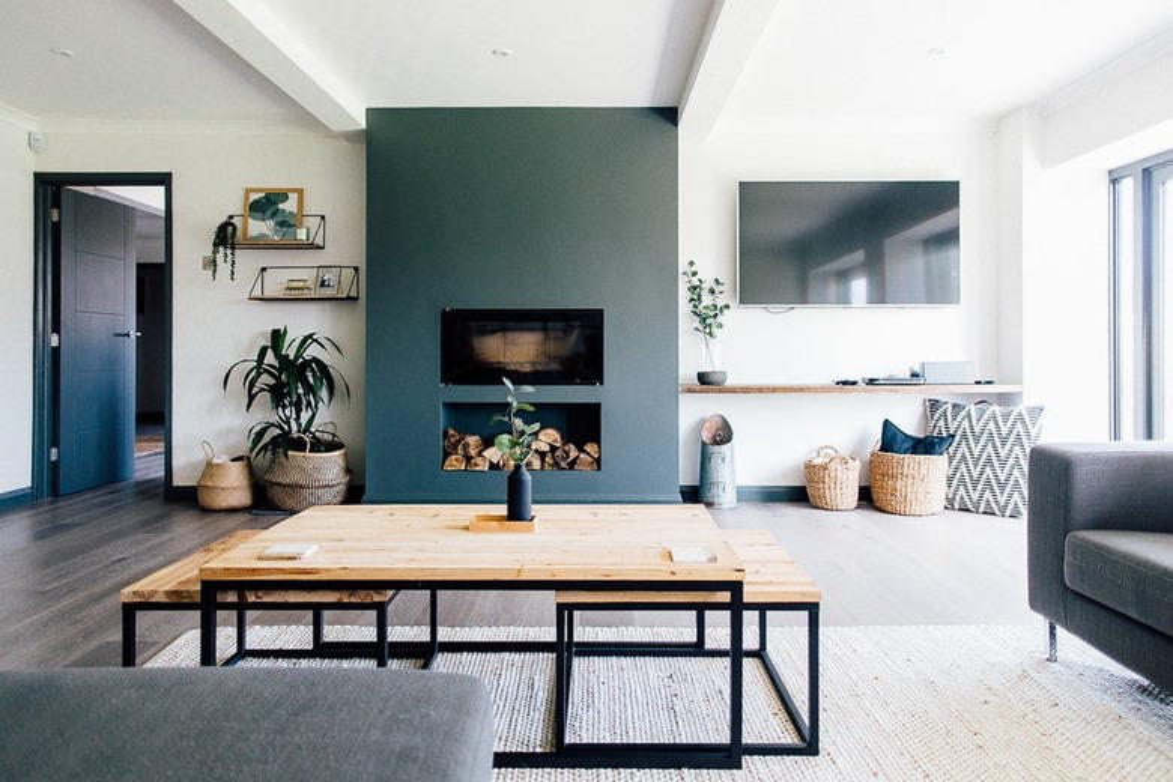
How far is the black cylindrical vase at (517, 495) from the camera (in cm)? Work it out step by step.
Edge pixels: (519, 461), (519, 522)
Physical size ≈ 16.8 cm
Size in pixels = 522 - 461 = 61 px
Focal length ≈ 650 px
Depth = focal length · physical size / size in pixels = 650 · 16.8 / 61 = 179.0 cm
